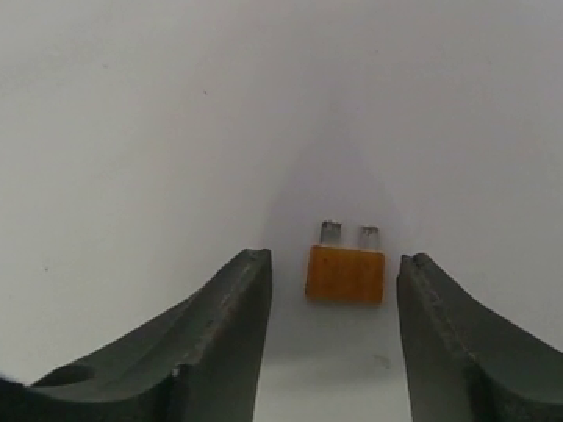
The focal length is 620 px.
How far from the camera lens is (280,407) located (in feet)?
0.507

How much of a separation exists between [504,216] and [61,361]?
0.115 meters

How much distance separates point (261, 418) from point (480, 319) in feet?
0.252

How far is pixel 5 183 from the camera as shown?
15.7 cm

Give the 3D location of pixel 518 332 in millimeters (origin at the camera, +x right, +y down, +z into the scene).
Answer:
(36, 19, 91)

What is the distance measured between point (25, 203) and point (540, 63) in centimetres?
13.3

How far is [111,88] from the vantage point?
0.155m

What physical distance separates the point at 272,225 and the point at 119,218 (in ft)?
0.123

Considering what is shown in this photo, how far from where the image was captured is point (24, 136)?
156 millimetres

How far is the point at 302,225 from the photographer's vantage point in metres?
0.153

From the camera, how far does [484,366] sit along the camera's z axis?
7.7 centimetres

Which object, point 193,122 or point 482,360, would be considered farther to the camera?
point 193,122

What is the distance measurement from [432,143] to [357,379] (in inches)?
2.44

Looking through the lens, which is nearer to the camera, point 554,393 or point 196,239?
point 554,393

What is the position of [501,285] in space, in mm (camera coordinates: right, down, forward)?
(56, 19, 151)

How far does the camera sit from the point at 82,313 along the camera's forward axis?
15.6 cm

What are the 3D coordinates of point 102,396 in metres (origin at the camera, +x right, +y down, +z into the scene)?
(-0.018, 0.018, 0.063)

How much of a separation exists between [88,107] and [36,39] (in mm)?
21

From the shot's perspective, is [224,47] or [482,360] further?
[224,47]

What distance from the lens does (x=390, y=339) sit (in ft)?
0.501

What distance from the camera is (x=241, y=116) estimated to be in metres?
0.153
